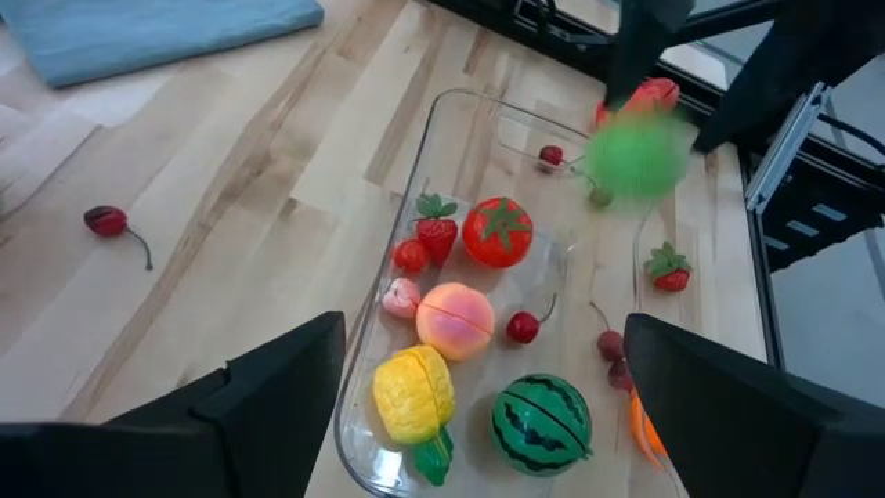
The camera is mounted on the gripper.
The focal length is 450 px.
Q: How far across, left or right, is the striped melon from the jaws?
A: 4.7 cm to the right
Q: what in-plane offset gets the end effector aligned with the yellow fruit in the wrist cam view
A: 2.9 cm to the left, 10.8 cm down
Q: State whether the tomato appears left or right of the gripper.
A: right
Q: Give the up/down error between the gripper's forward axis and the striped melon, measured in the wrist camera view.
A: 12.8 cm down
